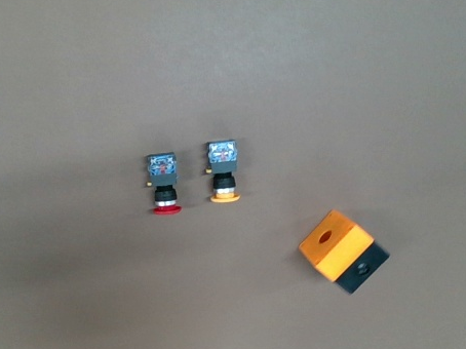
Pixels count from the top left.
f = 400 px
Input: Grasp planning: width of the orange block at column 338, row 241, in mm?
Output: 72
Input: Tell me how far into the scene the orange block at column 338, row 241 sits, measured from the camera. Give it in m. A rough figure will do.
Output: 0.49
